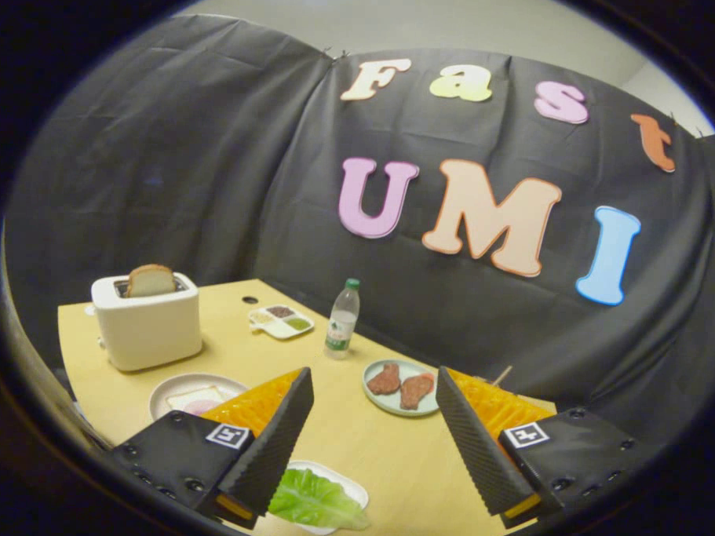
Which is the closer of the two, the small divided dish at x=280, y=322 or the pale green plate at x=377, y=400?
the pale green plate
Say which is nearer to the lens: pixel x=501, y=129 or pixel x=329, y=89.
pixel x=501, y=129
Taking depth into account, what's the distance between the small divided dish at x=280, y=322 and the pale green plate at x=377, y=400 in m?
~0.369 meters
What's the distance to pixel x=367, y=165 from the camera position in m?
~0.800 meters
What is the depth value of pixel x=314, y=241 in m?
~0.941 meters
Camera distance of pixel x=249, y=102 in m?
~0.768 meters
